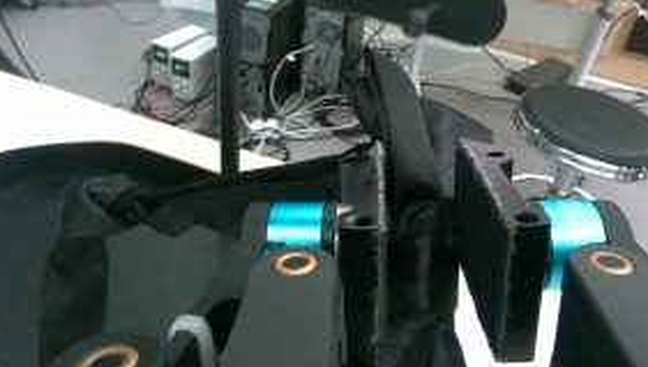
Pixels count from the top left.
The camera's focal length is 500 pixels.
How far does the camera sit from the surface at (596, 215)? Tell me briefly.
The camera depth at the surface at (596, 215) is 7.7 cm.

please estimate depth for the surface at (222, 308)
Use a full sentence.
The distance between the lens and the surface at (222, 308) is 7.1 cm.

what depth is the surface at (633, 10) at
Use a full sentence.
Measured from the camera, the surface at (633, 10) is 202.9 cm away.

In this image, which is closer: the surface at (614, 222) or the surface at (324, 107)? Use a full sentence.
Looking at the surface at (614, 222) and the surface at (324, 107), the camera sits closer to the surface at (614, 222).

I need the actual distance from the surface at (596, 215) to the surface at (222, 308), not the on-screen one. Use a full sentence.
A string stretched from the surface at (596, 215) to the surface at (222, 308) would measure 5.9 cm.

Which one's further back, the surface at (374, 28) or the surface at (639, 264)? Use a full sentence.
As for the surface at (374, 28) and the surface at (639, 264), the farther away is the surface at (374, 28).

